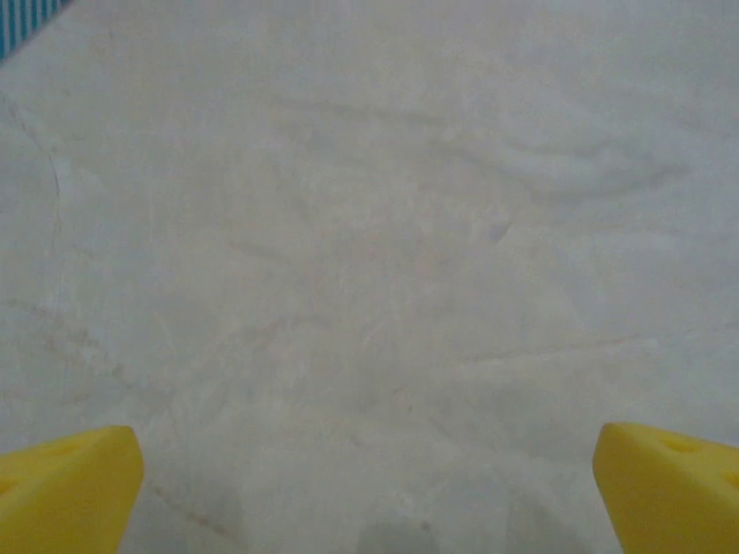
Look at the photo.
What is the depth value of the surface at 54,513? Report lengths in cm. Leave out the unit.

6.9

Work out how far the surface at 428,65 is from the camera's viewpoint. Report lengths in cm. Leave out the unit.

22.1

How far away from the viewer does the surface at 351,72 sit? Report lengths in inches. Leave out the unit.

8.6

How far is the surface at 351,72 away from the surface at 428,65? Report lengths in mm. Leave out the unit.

38

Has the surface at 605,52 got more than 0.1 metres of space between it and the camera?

Yes

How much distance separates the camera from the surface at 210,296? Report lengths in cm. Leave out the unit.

15.3

